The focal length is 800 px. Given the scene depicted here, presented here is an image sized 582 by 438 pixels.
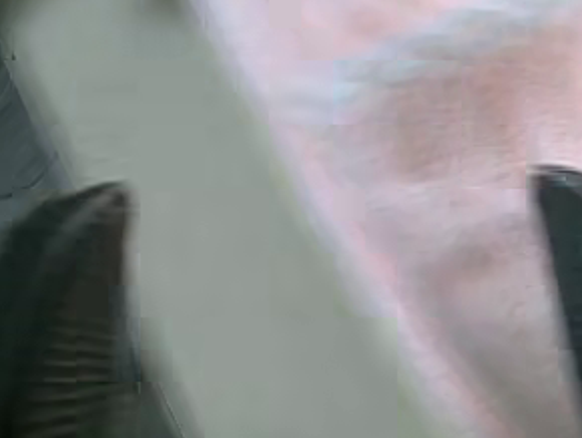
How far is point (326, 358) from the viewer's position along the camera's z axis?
152 mm

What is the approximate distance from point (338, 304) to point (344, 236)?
1.3 cm

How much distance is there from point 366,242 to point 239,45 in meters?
0.072

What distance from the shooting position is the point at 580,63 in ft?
0.426

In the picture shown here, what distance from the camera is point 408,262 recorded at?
0.144 meters

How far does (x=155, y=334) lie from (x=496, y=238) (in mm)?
84

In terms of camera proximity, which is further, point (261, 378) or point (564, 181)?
point (261, 378)

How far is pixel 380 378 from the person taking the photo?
143 mm

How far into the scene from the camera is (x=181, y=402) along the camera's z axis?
171 mm

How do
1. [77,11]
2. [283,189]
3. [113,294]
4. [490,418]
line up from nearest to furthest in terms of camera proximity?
[113,294] < [490,418] < [283,189] < [77,11]

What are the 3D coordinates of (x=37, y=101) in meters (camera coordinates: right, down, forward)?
(-0.080, -0.037, 0.244)

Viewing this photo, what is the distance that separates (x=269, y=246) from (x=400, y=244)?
0.034 meters

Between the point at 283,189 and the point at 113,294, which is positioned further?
the point at 283,189

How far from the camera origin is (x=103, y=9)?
242 mm

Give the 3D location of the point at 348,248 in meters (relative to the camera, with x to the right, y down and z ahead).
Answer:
(0.011, 0.005, 0.155)

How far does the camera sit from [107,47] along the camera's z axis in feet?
0.764

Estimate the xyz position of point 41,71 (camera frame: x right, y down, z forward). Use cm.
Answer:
(-8.0, -4.8, 25.0)

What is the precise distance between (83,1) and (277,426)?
161 millimetres

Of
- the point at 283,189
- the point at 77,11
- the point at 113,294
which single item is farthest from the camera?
the point at 77,11

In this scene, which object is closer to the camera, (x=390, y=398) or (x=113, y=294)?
(x=113, y=294)

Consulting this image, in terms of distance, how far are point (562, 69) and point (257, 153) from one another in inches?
2.87

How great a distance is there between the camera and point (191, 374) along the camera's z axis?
17.1 centimetres

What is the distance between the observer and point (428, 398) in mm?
136
